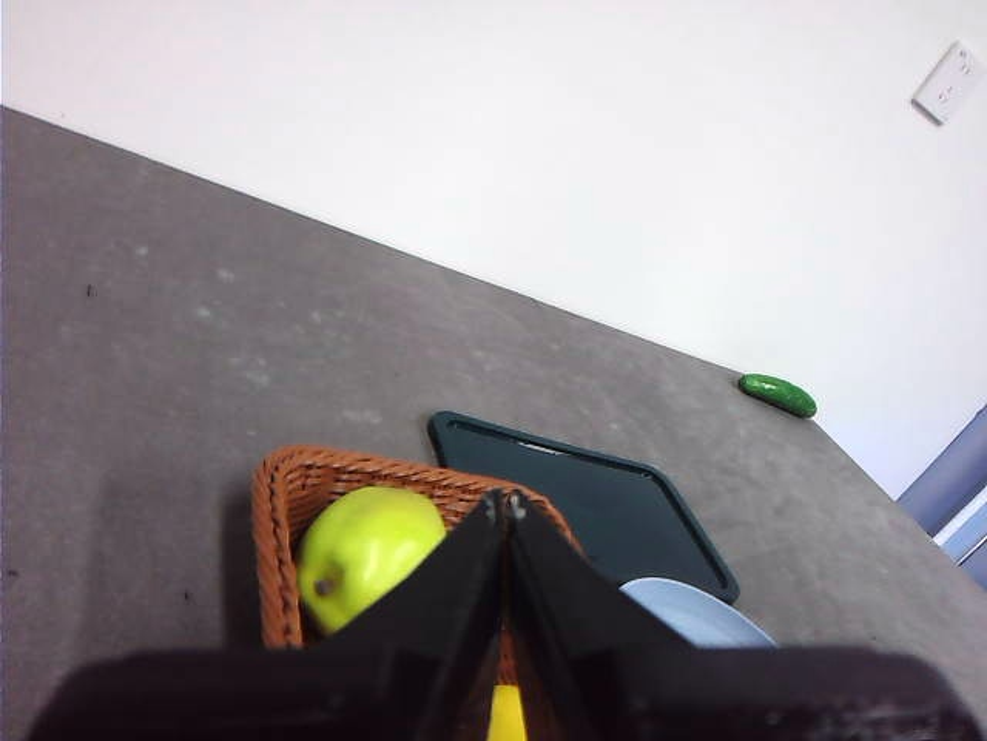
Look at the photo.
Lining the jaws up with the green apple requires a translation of 59 mm left and 115 mm down.
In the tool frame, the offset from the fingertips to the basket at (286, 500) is 104 mm left, 103 mm down and 176 mm forward.
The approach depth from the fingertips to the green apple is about 147 mm.
